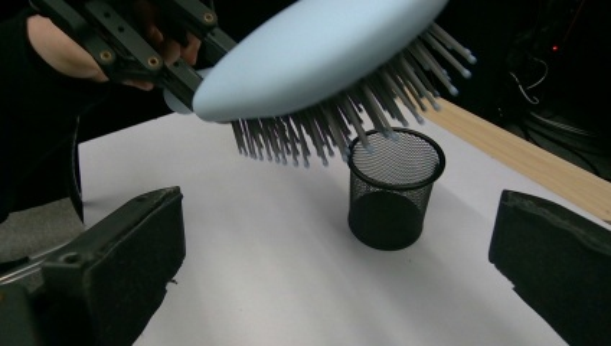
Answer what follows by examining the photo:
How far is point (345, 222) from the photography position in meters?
0.360

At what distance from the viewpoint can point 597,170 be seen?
1299 mm

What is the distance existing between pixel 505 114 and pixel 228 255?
1.588m

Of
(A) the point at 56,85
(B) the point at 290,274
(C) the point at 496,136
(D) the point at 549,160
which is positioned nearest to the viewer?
(A) the point at 56,85

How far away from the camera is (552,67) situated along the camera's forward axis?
143.3 centimetres

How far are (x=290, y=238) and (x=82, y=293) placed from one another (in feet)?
0.996

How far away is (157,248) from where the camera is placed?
7.4 cm

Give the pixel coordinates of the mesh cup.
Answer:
[395,189]

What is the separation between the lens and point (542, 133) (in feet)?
4.915

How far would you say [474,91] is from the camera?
53.28 inches

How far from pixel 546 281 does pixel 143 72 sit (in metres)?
0.189

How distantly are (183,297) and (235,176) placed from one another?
0.174m

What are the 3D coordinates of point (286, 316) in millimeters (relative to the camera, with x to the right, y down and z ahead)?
(-17, 132, 289)

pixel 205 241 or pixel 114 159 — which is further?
pixel 114 159

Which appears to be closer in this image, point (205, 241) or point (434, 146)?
point (434, 146)

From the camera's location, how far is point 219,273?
328 mm

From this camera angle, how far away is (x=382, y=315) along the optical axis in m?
0.282

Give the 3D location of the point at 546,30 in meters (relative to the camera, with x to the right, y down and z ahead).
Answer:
(1.050, -0.620, 1.343)
